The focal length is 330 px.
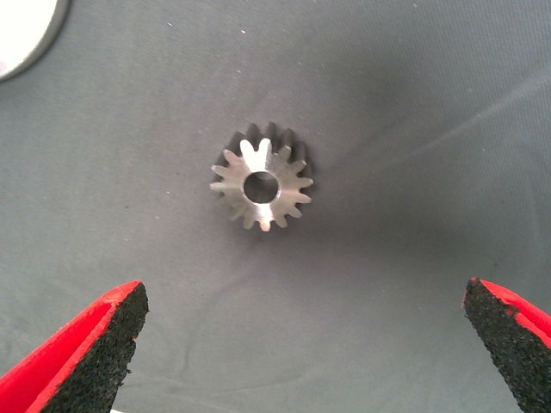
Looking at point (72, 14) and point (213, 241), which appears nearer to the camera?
point (72, 14)

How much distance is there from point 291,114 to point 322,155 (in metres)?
0.023

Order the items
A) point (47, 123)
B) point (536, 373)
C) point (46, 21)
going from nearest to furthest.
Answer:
point (536, 373)
point (46, 21)
point (47, 123)

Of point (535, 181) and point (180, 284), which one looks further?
point (180, 284)

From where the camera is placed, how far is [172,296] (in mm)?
202

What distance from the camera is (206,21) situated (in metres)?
0.129

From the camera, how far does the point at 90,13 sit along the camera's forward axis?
130mm

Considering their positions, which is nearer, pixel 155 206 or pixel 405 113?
pixel 405 113

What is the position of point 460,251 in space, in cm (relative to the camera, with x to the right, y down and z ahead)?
(9.6, 2.1, 17.5)

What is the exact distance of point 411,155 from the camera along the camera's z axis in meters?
0.151

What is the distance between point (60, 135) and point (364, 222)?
153 mm

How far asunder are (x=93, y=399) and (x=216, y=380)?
0.191 meters

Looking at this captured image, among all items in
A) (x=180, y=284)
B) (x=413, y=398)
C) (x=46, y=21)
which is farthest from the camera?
(x=413, y=398)

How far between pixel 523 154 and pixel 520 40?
4.9 cm

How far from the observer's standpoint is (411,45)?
130mm

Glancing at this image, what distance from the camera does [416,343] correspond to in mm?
210

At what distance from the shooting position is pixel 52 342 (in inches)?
2.67

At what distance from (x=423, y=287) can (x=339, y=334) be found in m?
0.060

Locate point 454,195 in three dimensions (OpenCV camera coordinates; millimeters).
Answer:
(85, -8, 160)

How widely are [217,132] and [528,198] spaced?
151mm

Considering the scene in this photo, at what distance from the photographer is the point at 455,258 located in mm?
177

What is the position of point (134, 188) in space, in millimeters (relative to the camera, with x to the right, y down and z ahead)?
(-73, -13, 167)

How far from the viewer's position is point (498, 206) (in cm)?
16.1
